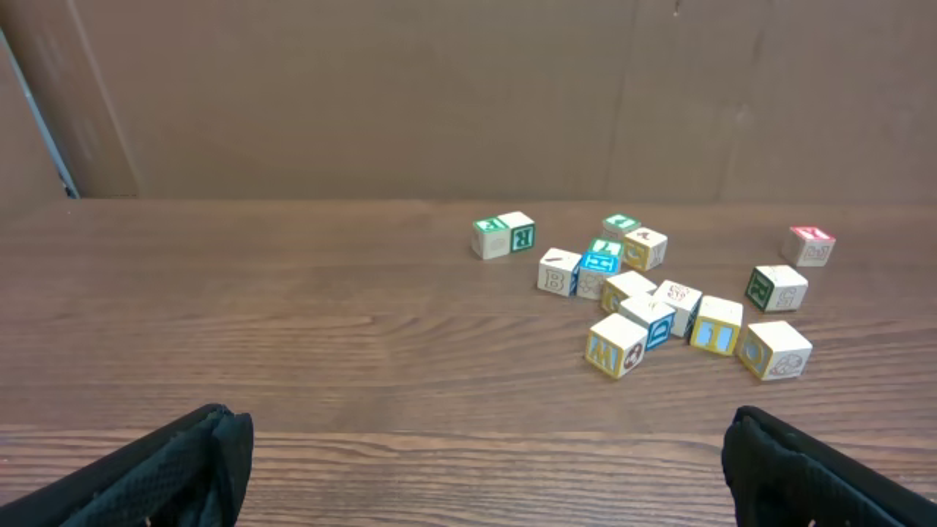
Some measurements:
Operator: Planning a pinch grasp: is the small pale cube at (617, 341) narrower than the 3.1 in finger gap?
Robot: yes
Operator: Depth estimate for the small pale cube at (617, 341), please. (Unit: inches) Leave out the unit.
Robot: 13
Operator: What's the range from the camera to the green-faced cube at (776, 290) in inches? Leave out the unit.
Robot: 16
